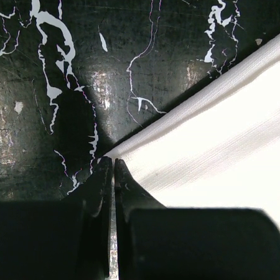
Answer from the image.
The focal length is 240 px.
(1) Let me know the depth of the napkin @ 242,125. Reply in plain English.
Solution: It's roughly 16.2 centimetres from the lens.
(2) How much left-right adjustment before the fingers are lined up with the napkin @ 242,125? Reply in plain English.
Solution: Close to 8.5 centimetres right.
